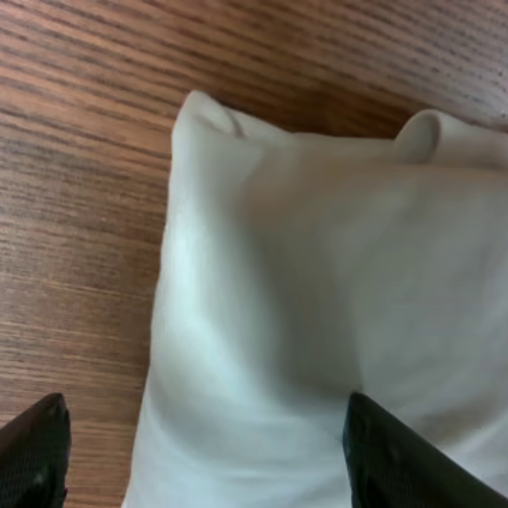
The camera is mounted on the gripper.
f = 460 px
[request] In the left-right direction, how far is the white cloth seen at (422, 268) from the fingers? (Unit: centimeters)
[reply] 5.8 cm to the right, roughly.
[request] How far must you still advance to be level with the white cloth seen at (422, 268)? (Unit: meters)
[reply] It's 0.039 m.
